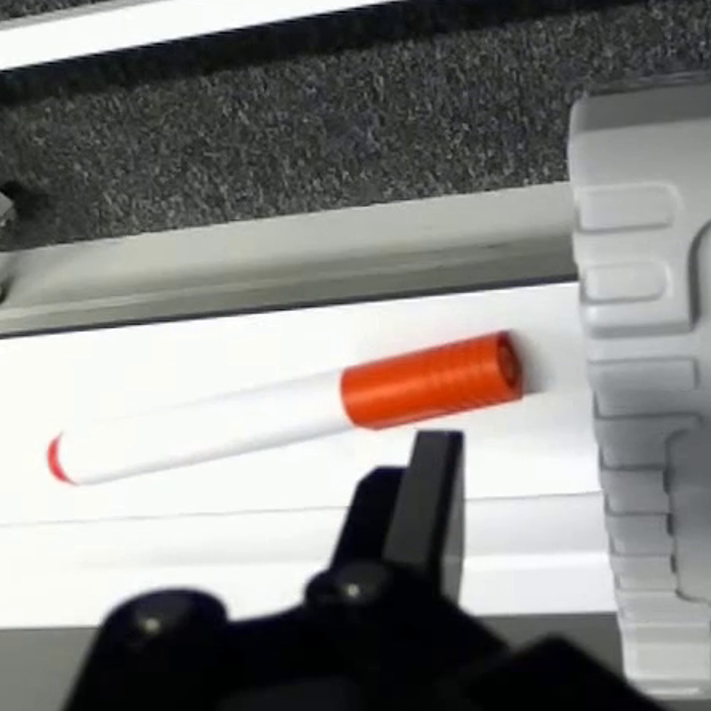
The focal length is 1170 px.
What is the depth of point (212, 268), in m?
1.072
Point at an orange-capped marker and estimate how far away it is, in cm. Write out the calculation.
Location: (285, 407)
Edge pixels: (49, 465), (524, 363)
Apparent size = √((524 - 49)² + (465 - 363)²) = 486 px
Real size ≈ 12.7 cm
Distance = focal length × real size / apparent size = 1170 × 12.7 / 486 = 30.6 cm
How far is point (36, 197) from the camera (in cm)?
115.3
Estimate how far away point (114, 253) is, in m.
1.132
